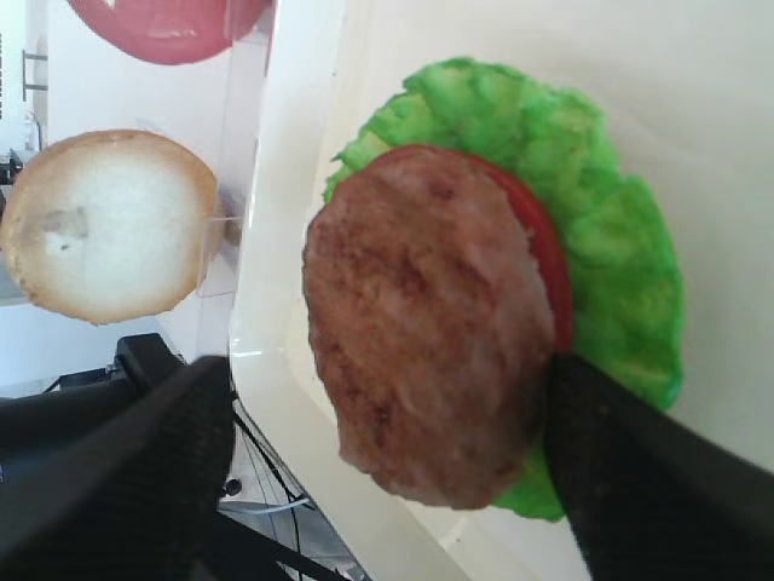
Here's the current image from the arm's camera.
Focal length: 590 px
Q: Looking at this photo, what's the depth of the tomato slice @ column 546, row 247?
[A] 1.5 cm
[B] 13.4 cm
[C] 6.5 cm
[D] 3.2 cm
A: [B] 13.4 cm
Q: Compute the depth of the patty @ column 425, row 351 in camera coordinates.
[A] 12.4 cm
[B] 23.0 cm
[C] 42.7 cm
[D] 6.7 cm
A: [A] 12.4 cm
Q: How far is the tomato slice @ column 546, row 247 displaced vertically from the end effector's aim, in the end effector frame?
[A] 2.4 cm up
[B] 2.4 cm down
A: [A] 2.4 cm up
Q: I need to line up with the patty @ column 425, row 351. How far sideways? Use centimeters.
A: 0.8 cm right
